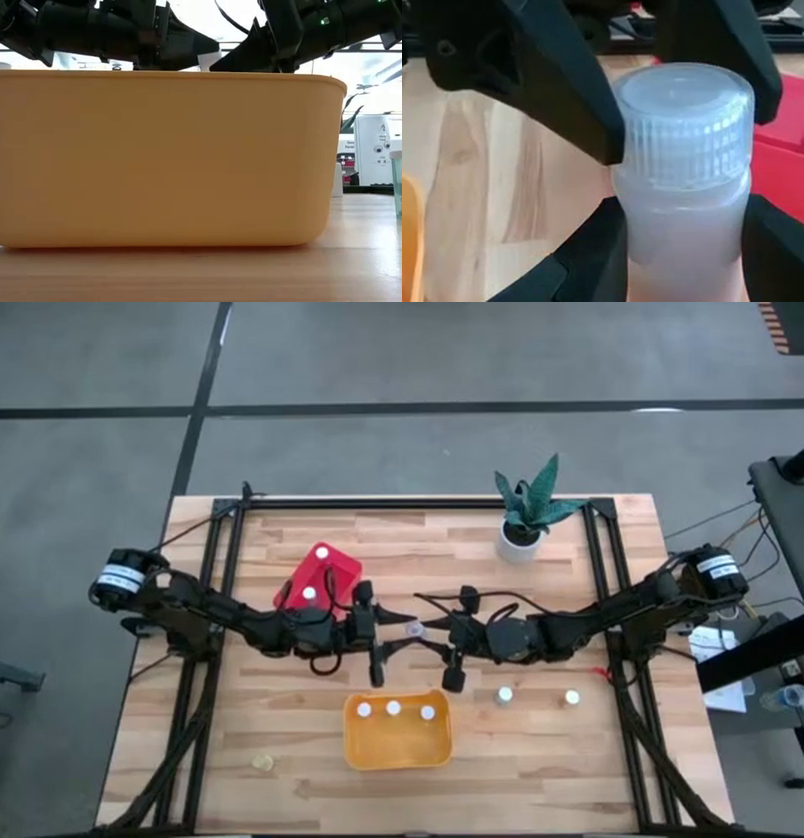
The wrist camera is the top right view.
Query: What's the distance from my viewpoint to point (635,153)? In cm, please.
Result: 8.8 cm
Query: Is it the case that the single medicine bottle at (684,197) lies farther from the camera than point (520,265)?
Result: no
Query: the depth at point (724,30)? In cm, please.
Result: 10.4 cm
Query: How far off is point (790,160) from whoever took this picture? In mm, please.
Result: 309 mm
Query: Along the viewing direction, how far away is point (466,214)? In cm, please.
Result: 33.6 cm
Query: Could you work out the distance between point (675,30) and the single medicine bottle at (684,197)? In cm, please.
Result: 6.5 cm
